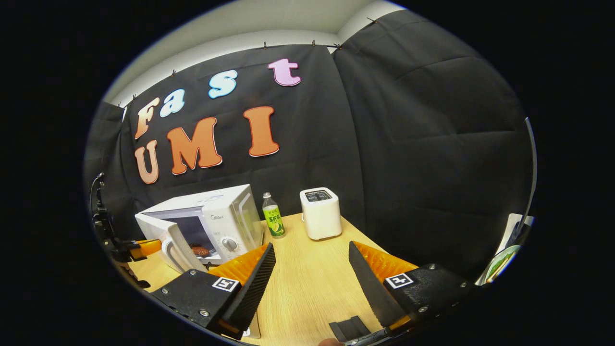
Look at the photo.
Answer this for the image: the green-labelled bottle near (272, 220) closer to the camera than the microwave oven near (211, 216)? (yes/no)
No.
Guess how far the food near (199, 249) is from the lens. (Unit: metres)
0.371 m.
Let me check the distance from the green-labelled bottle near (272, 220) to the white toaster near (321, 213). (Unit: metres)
0.197 m.
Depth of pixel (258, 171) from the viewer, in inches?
32.4 in.
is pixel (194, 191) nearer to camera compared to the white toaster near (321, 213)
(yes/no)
No.
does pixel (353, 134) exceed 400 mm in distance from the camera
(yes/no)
Yes.
